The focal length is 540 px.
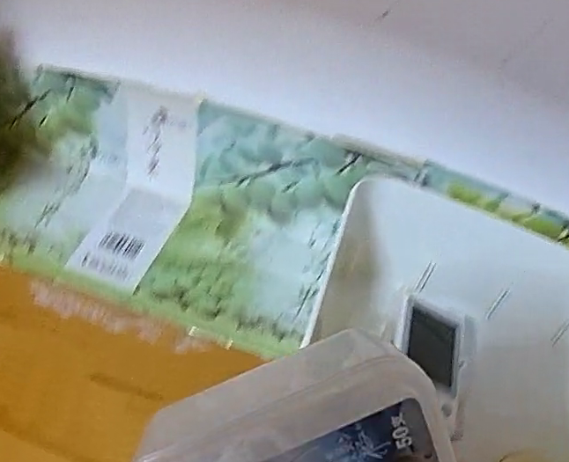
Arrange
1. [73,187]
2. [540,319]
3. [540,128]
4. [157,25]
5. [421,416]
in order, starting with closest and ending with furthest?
[421,416] → [540,128] → [157,25] → [540,319] → [73,187]

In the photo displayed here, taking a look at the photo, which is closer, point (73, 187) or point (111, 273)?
point (111, 273)

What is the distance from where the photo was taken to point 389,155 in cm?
34.2

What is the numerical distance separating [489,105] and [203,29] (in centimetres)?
17.9

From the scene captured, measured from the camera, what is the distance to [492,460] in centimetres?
30.4

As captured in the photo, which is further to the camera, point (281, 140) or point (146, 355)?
point (281, 140)

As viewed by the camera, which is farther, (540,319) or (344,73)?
(540,319)

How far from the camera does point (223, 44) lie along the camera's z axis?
0.331 m

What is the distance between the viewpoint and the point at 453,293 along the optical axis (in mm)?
381

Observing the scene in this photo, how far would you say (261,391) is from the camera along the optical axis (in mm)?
99

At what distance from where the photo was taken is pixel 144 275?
0.372 meters

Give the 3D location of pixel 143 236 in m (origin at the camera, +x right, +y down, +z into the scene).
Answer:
(-0.105, 0.001, 0.397)

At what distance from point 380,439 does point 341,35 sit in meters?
0.268

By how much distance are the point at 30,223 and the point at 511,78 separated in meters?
0.349

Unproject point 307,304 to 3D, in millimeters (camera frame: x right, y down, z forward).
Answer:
(16, 51, 372)

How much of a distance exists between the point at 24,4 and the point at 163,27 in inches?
4.60

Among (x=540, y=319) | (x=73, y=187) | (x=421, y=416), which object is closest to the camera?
(x=421, y=416)

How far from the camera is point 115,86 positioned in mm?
373

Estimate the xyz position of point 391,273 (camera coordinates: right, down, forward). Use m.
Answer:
(0.077, 0.029, 0.385)

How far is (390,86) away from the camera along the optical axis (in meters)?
0.316

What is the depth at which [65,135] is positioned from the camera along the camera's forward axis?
1.375 feet

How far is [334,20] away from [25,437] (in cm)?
30.0

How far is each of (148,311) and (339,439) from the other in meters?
0.286
